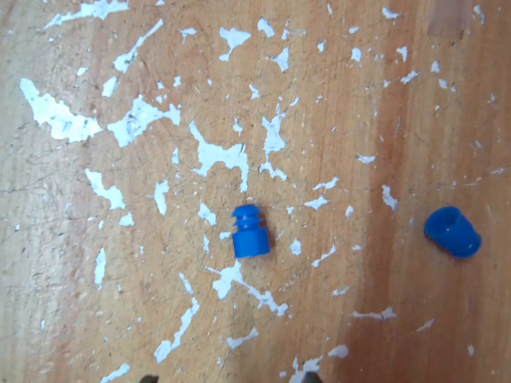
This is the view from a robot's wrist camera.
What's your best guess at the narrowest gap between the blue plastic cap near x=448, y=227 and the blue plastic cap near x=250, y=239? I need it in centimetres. 7.5
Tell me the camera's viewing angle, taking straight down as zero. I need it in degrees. 8
